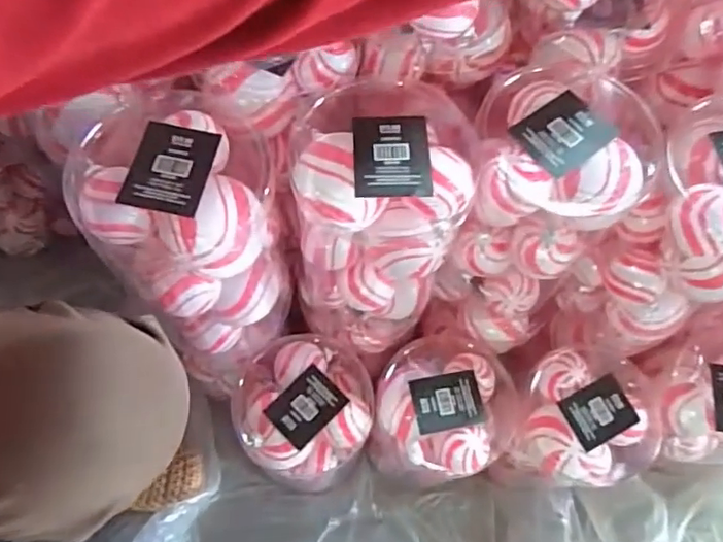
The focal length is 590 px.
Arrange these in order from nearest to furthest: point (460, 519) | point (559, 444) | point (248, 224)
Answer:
point (248, 224) < point (559, 444) < point (460, 519)

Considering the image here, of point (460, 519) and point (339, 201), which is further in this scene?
point (460, 519)

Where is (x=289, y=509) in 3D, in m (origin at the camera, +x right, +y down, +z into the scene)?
(-0.083, 0.277, 0.685)

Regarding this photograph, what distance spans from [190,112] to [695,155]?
0.352 metres

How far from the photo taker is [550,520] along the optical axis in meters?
0.645

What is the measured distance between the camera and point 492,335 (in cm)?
57.9

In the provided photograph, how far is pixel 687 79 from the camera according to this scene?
1.634 ft

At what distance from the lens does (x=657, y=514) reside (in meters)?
0.637

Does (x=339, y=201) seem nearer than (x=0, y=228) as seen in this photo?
Yes

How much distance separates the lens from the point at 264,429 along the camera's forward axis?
0.519 metres

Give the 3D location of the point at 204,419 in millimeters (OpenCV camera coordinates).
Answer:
(-195, 184, 731)

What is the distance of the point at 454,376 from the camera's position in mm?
545

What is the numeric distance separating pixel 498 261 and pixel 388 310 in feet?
0.353

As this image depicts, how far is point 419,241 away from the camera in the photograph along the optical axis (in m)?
0.419

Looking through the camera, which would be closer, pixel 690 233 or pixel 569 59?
pixel 690 233

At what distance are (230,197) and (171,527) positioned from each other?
0.417 meters

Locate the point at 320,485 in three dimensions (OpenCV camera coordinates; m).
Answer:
(-0.048, 0.251, 0.690)

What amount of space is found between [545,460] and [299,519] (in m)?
0.304

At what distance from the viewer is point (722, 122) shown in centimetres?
43.0

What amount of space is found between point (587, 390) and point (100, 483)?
413 mm

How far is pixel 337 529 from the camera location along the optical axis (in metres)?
0.669

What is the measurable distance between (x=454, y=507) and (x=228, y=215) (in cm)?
48.7

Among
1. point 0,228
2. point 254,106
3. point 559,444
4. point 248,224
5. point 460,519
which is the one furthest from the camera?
point 0,228
